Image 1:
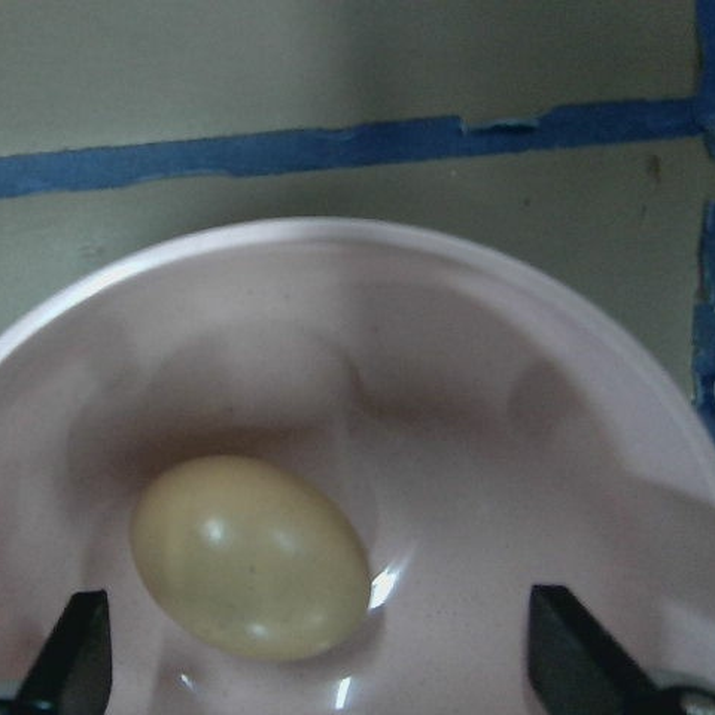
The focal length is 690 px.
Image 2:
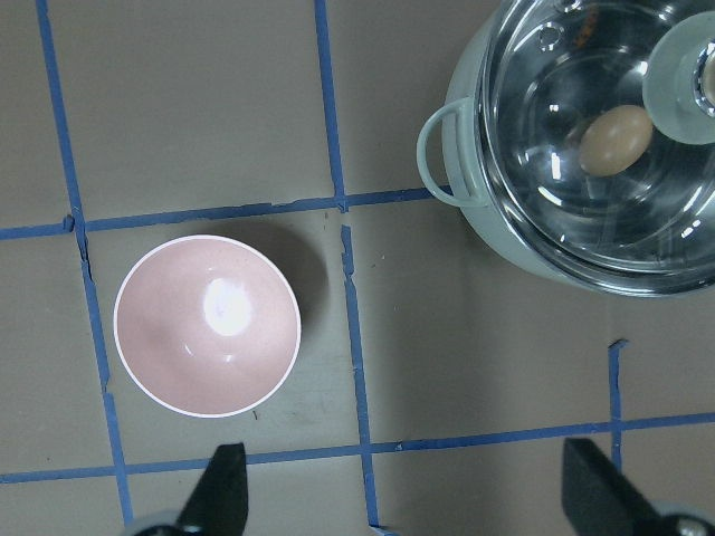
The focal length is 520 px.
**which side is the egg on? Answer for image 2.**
right

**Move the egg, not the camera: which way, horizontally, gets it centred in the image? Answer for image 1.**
right

